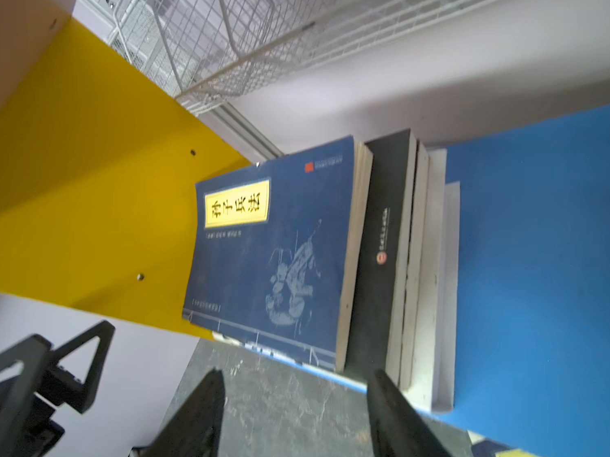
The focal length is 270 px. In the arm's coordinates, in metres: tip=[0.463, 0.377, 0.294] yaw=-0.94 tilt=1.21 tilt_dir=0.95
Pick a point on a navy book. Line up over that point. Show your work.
Navy book: at (271, 258)
Going straight down, the gripper lands at: (422, 412)
Error right in the image ≈ -0.056 m
Error up in the image ≈ 0.090 m
Image right, in the arm's axes = (cos(yaw), sin(yaw)) = (cos(-0.94), sin(-0.94)) = (0.590, -0.808)
Image up, in the arm's axes = (-sin(yaw), cos(yaw)) = (0.808, 0.590)
Move = error right × image right + error up × image up = -0.056 × (0.590, -0.808) + 0.090 × (0.808, 0.590) = (0.040, 0.098) m
New position = tip + move = (0.463, 0.377) + (0.040, 0.098) = (0.503, 0.475) m
Length of the move = √(0.040² + 0.098²) = 0.106 m
Lined up before moving (within 0.02 m)? 0.106 ≥ 0.02, so no
